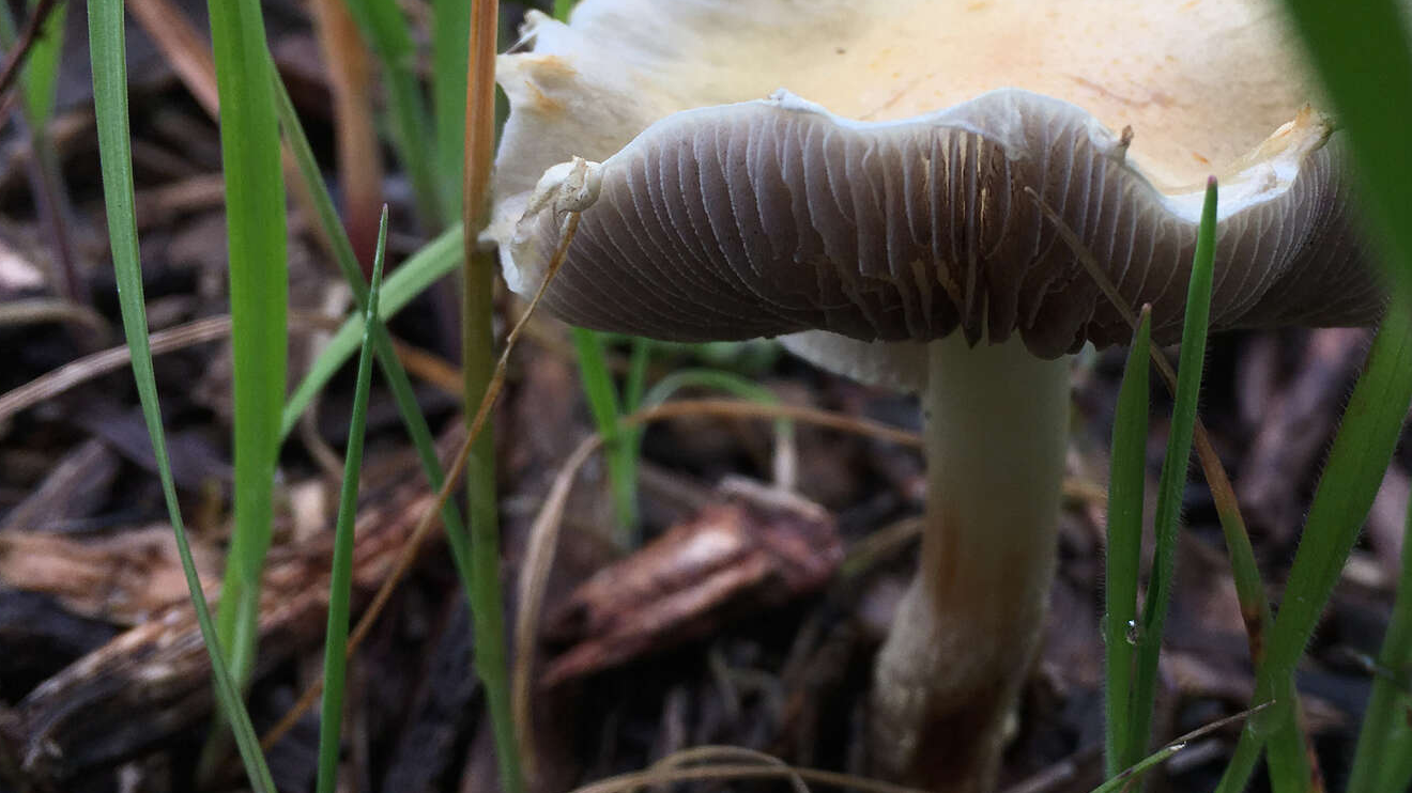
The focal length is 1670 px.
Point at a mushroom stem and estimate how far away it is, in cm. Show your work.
Pixel: (973, 566)
Edges: (930, 790), (1013, 343)
Span in pixels = √((1013 - 930)² + (790 - 343)²) = 455 px
True span ≈ 3.3 cm
Depth = focal length × true span / span in pixels = 1670 × 3.3 / 455 = 12.1 cm
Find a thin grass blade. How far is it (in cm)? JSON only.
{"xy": [346, 595], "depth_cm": 8.7}
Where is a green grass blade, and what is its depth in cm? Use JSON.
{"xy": [1276, 687], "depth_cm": 9.0}
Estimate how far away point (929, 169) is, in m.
0.09
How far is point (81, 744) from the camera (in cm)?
11.1
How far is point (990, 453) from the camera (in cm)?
11.8
